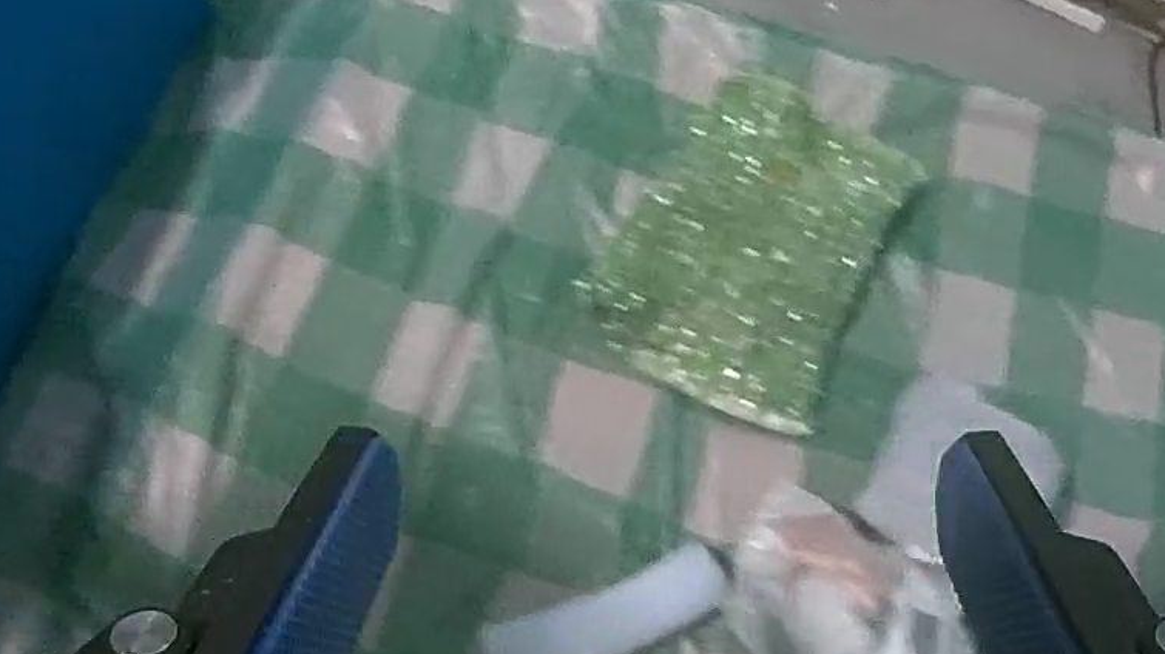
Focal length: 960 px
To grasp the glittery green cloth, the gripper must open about 0.07 m.
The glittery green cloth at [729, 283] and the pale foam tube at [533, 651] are 0.12 m apart.
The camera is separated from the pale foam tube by 0.24 m.
